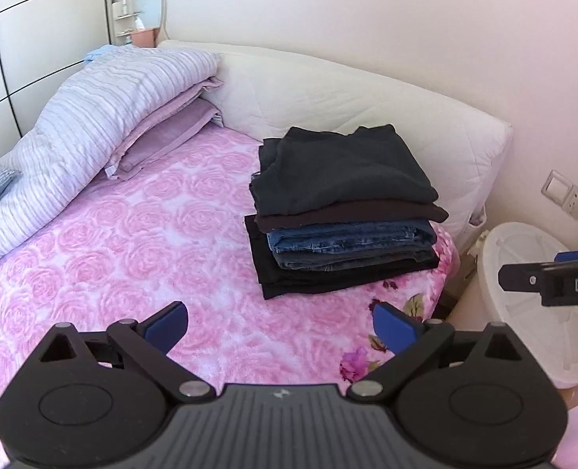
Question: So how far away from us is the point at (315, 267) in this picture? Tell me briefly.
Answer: Its depth is about 50.9 cm.

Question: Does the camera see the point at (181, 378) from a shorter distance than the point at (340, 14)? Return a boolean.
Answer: True

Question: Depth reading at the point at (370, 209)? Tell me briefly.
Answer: About 45.7 cm from the camera.

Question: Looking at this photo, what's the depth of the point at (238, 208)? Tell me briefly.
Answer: The point at (238, 208) sits about 71.2 cm away.

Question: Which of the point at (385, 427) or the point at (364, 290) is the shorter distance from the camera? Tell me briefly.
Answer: That's the point at (385, 427).

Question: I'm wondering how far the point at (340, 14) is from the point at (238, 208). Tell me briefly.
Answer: Straight line: 65.3 cm.

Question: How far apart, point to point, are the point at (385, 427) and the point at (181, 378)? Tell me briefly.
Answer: 5.1 cm

